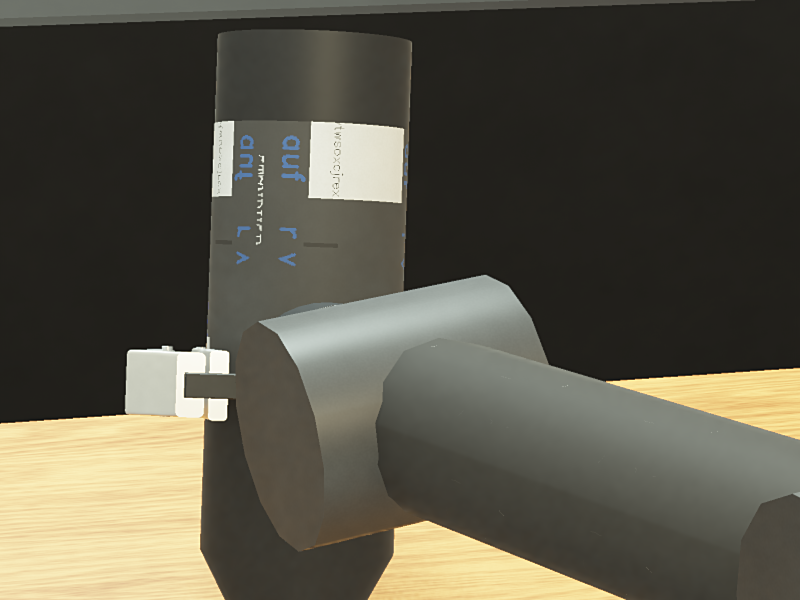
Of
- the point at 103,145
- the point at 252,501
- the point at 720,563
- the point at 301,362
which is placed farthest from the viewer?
the point at 103,145

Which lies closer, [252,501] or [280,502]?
[280,502]

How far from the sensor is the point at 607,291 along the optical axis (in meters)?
2.056

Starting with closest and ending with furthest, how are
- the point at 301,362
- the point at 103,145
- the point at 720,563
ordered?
1. the point at 720,563
2. the point at 301,362
3. the point at 103,145

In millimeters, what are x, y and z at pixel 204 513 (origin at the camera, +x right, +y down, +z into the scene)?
(-88, 96, 1191)

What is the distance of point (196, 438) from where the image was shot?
136.8 cm

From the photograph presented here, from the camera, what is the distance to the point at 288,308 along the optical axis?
116.1 cm

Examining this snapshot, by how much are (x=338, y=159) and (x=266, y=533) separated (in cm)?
16.7

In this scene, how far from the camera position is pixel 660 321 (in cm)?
208.9

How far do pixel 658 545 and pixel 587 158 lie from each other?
3.883 feet

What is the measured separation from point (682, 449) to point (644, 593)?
0.047m

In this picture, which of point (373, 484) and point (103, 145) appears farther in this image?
point (103, 145)

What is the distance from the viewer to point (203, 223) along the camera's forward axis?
1.927m

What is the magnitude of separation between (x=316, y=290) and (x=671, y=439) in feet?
1.217

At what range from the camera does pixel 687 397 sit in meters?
1.433

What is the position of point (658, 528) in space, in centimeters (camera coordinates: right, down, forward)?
(7.8, 6.9, 79.7)

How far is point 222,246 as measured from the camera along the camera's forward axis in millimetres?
1180

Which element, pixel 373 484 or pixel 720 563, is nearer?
pixel 720 563

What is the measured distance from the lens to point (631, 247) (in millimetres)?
2033

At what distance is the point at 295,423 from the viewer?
930mm

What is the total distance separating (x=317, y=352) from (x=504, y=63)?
0.992 meters

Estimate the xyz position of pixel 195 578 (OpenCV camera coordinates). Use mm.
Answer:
(-99, 135, 1290)

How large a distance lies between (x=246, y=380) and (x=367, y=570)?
23.2 centimetres
